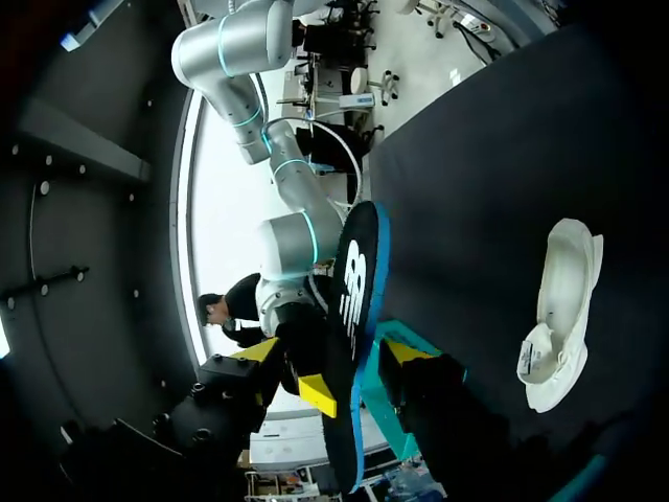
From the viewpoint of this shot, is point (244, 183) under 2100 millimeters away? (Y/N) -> N
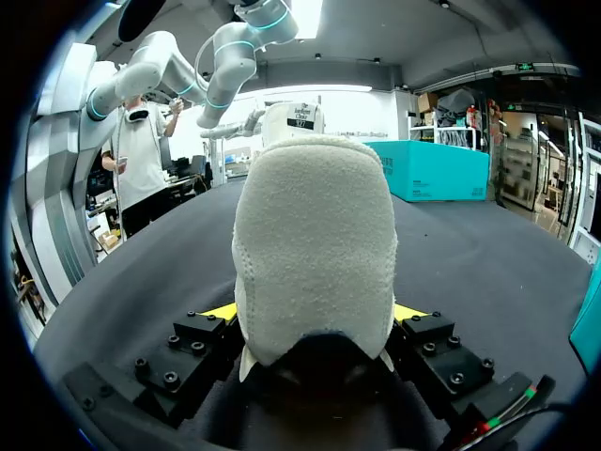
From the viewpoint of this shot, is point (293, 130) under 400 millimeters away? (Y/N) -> Y
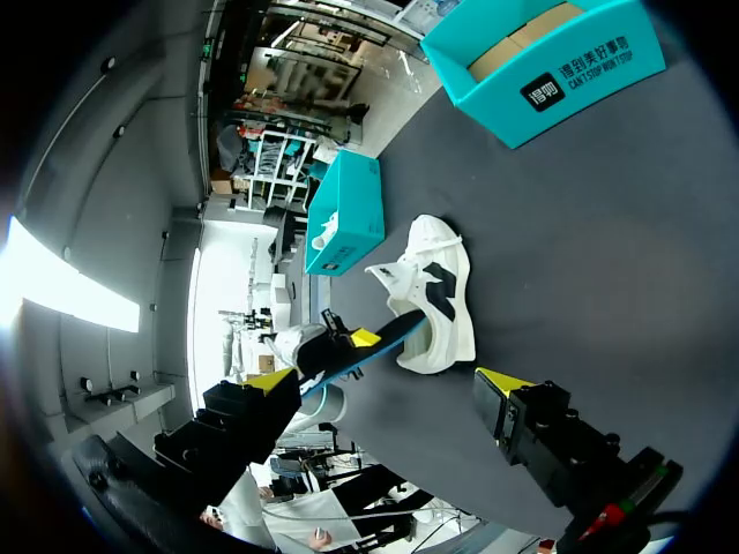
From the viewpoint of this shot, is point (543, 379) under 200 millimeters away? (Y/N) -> N
